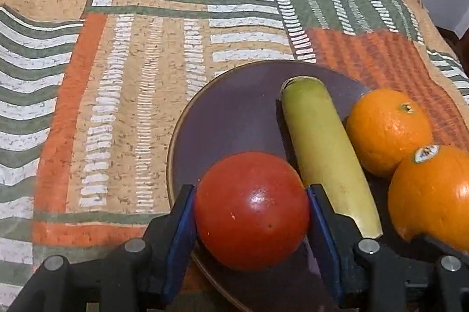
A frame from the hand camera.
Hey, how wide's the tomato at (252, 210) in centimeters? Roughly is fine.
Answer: 4
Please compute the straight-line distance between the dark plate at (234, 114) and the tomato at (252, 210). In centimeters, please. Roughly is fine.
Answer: 9
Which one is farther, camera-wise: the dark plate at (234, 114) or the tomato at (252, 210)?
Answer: dark plate
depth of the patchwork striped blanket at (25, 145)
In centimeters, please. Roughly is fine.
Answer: 13
